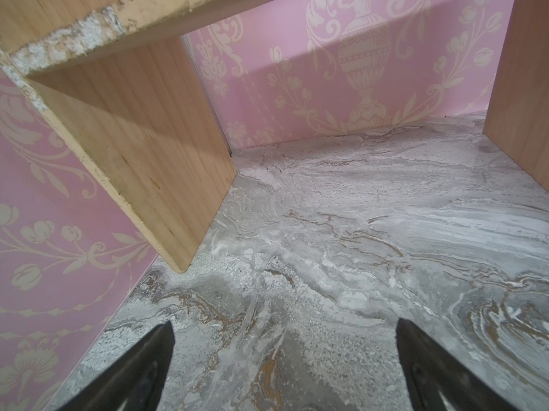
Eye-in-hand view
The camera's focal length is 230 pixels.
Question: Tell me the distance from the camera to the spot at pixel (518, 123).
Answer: That's 230 mm.

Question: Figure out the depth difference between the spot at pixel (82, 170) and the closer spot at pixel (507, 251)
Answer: Just about 115 mm.

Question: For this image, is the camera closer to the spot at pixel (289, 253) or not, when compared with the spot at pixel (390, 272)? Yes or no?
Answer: No

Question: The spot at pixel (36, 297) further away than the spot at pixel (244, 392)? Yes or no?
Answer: Yes

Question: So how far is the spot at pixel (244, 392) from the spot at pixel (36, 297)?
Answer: Roughly 246 mm in a straight line.

